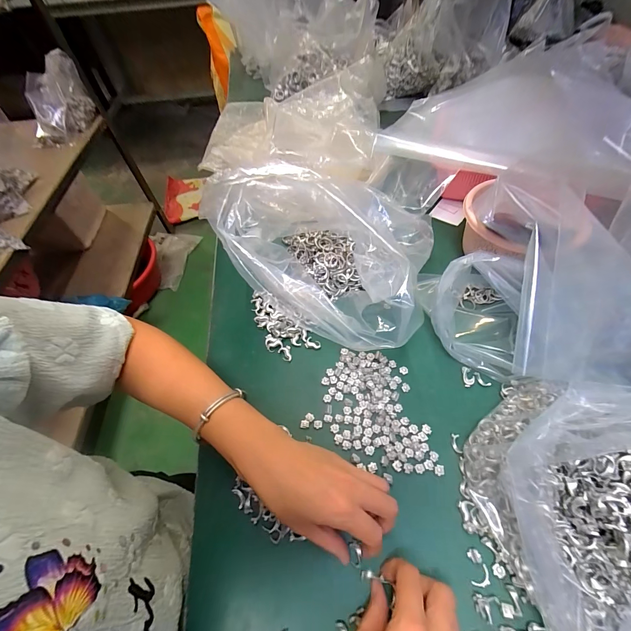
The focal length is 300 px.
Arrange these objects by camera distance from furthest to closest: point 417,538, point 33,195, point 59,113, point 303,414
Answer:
point 59,113 → point 33,195 → point 303,414 → point 417,538

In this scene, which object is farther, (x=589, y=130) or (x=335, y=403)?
(x=589, y=130)

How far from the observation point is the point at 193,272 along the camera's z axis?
1.415 metres

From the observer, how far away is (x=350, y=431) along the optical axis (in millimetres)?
327

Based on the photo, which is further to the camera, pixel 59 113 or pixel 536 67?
pixel 59 113

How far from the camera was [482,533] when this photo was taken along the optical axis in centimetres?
27.1

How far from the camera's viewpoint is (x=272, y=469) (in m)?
0.249

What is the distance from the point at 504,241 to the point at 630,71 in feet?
1.625

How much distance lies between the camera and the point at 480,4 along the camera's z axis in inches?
22.99

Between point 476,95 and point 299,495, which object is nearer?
point 299,495

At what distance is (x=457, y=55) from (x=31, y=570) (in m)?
0.962

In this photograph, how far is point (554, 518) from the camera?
243 mm

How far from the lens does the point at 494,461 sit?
11.26 inches

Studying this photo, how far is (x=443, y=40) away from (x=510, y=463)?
0.795 meters

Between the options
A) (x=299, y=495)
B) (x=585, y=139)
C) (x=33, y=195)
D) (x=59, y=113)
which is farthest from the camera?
(x=59, y=113)

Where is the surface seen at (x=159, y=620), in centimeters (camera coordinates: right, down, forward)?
(-11.0, 21.6, 21.5)

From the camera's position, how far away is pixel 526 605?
247 mm

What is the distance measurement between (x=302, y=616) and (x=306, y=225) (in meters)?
0.462

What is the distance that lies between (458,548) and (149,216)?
1562 millimetres

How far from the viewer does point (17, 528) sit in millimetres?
148

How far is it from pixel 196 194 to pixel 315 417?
173.9 centimetres

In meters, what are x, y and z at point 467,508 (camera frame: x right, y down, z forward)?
(0.141, 0.179, 0.283)

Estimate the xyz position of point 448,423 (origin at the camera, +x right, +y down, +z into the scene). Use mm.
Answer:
(144, 116, 329)
